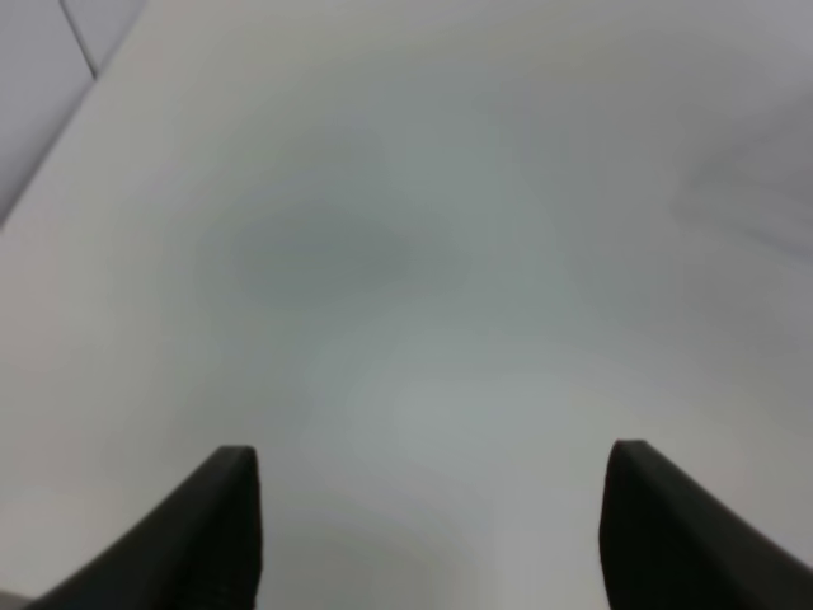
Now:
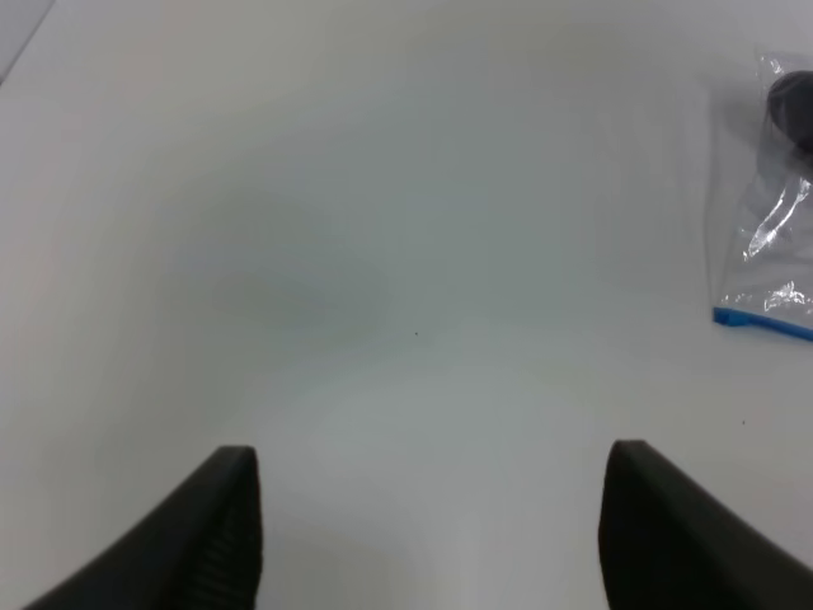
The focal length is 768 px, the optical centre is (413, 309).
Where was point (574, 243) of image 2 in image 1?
[656, 263]
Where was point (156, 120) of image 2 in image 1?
[243, 118]
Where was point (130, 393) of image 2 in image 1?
[210, 396]
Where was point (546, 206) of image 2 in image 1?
[629, 222]
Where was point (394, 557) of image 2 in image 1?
[456, 580]
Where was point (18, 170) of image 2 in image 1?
[111, 166]
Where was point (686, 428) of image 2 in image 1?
[761, 468]
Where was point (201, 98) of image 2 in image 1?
[287, 96]
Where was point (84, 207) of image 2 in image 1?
[173, 206]
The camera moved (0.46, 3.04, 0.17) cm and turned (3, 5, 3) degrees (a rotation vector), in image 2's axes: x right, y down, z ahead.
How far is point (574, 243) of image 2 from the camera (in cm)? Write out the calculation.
In image 1: (656, 263)
Lens distortion: small
Corrected for the turn = (656, 263) rotated by (-3, -5, -3) degrees = (582, 293)
Shift in y = 293 − 243 = 50 px
Pixels from centre = 293 − 309 = -16 px
Depth = (focal length × move down − pixels from centre × move ahead) / shift = (768 × 3.04 − (-16) × 0.17) / 50 = (2334.72 − (-2.72)) / 50 = 2337.44 / 50 = 46.7 cm
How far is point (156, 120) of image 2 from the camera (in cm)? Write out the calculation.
In image 1: (243, 118)
Lens distortion: small
Corrected for the turn = (243, 118) rotated by (-3, -5, -3) degrees = (165, 167)
Shift in y = 167 − 120 = 47 px
Pixels from centre = 167 − 309 = -142 px
Depth = (focal length × move down − pixels from centre × move ahead) / shift = (768 × 3.04 − (-142) × 0.17) / 47 = (2334.72 − (-24.14)) / 47 = 2358.86 / 47 = 50.2 cm
